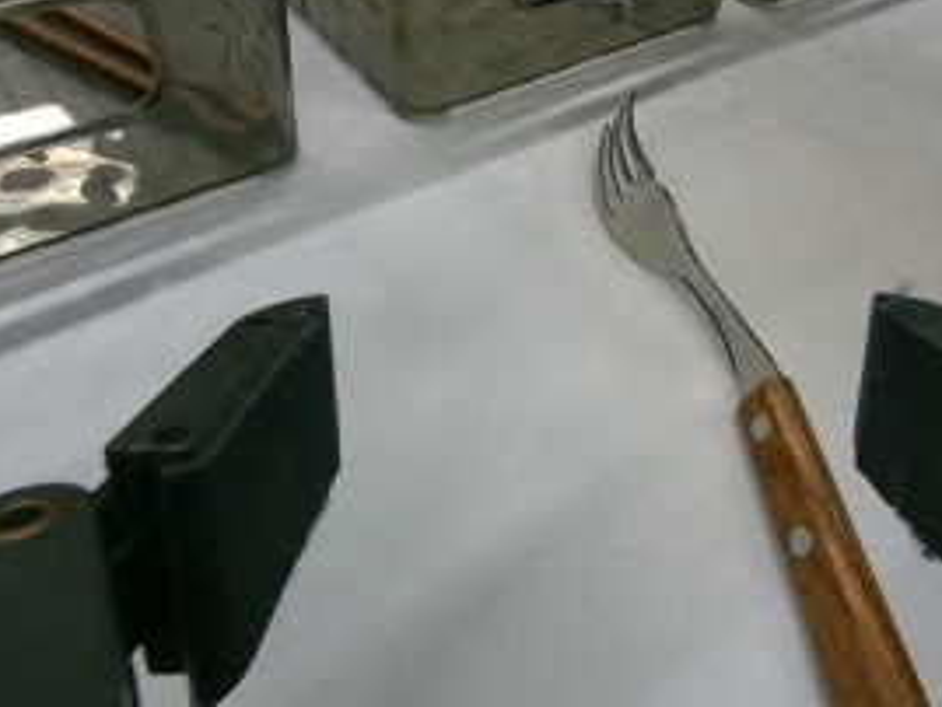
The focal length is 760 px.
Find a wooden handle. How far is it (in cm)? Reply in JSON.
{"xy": [863, 649], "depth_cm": 13.7}
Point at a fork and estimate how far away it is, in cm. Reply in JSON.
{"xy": [842, 579], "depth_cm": 14.5}
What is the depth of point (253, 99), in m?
0.193
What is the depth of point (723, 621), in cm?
14.9
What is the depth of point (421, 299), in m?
0.192
